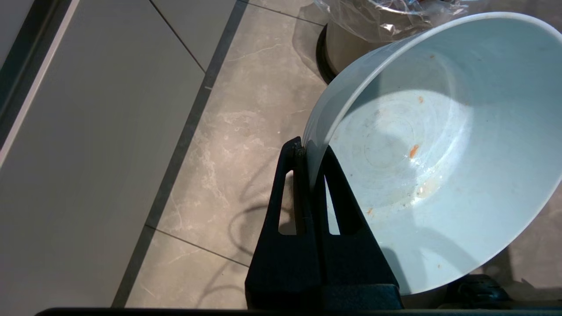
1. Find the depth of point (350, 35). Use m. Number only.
0.493
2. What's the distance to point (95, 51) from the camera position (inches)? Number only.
12.5
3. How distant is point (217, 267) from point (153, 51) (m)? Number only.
0.465
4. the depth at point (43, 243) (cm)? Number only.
34.3
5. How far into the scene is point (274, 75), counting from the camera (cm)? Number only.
69.6
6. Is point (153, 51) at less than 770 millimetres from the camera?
yes
